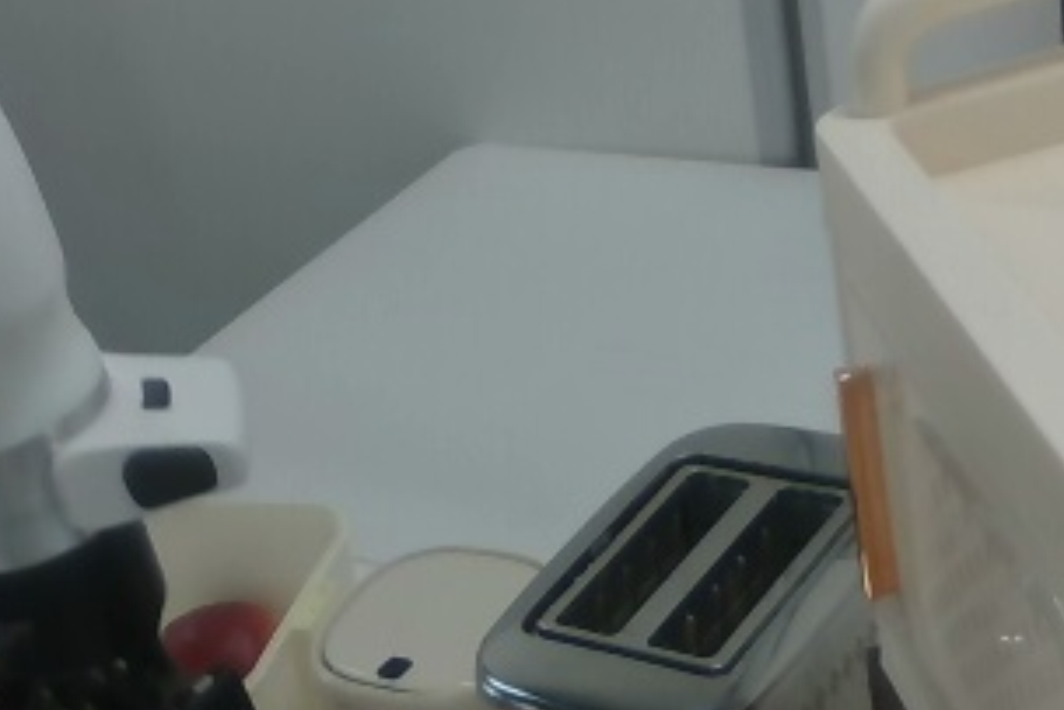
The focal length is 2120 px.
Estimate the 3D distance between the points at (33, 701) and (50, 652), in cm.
7.1
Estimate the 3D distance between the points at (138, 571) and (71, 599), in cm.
3.0
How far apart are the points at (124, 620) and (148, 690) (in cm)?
3.1
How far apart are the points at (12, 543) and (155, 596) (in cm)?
7.4
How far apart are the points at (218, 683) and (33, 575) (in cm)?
7.9
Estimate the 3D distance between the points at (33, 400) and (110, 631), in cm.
10.1
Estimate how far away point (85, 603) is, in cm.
77.1
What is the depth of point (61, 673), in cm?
78.3
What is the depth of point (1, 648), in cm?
78.4
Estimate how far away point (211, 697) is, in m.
0.783
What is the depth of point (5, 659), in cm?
78.7
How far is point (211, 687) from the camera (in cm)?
78.4
